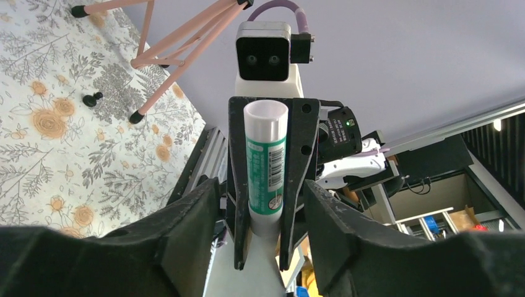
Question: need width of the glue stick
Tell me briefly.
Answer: Something like 18 mm.

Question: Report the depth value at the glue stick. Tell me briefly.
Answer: 118 mm.

